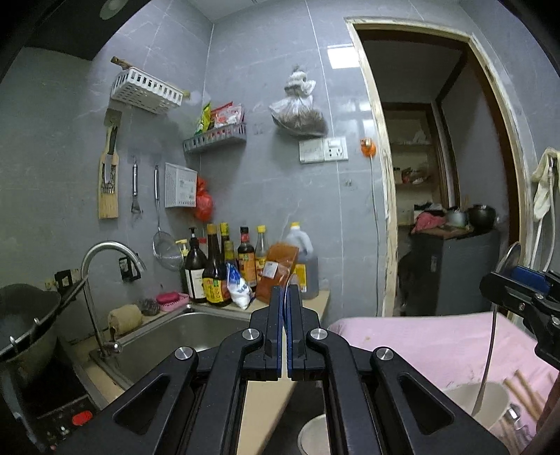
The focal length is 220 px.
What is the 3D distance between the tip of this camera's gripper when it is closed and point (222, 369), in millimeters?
76

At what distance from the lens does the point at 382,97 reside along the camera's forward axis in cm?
159.7

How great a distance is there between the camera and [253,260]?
0.780m

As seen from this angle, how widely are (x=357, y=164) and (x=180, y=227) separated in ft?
2.290

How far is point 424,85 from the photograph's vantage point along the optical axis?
53.85 inches

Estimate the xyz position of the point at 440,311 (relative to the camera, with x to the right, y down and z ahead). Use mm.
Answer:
(912, 431, 926)

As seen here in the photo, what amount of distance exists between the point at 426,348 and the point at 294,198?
2.049ft

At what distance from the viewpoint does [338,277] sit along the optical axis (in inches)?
29.27

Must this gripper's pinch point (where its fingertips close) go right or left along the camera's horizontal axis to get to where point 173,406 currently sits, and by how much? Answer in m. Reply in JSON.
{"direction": "left", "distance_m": 0.030}

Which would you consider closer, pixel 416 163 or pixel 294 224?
pixel 294 224

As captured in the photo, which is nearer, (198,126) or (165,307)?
(165,307)

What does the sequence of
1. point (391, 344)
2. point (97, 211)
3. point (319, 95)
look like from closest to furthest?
point (391, 344) < point (97, 211) < point (319, 95)

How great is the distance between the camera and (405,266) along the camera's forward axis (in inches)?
59.21

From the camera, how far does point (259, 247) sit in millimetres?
795

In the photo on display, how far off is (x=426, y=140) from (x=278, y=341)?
227.2 centimetres

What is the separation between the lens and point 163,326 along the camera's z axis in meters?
0.524

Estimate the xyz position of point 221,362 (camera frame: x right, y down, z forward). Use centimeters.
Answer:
(-2.0, 4.2, 6.1)

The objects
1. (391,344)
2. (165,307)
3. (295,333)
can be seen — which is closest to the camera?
(295,333)

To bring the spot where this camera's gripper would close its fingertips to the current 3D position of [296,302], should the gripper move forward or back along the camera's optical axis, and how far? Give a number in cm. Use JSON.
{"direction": "back", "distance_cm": 2.8}

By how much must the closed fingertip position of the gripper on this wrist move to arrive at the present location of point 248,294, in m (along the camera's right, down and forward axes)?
(-0.105, 0.153, 0.541)

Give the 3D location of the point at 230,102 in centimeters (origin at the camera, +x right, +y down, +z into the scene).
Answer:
(-22.8, -60.0, 81.0)

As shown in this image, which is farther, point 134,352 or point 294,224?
point 294,224

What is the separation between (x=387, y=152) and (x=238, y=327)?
762 millimetres

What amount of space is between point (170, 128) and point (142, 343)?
762 mm

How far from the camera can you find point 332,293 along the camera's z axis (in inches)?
29.76

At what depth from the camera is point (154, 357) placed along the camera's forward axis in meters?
0.446

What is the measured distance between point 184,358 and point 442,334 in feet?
1.672
